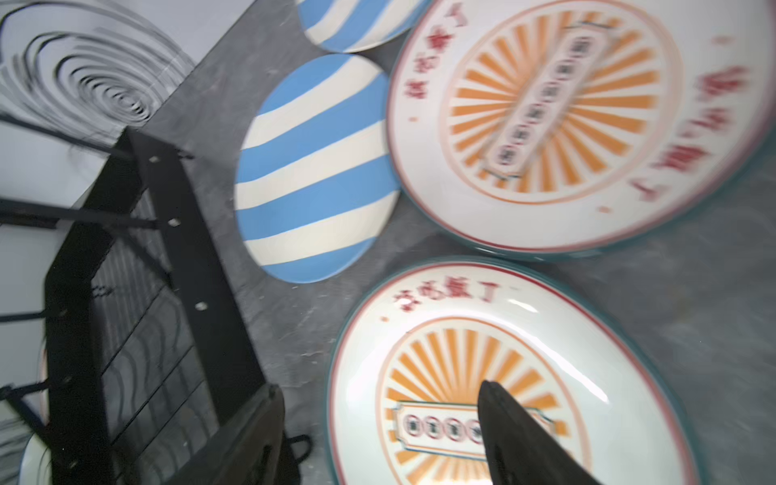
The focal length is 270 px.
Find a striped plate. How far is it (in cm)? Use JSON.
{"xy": [316, 187], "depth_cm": 25.5}
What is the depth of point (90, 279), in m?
0.429
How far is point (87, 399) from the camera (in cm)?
35.2
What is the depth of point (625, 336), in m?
0.145
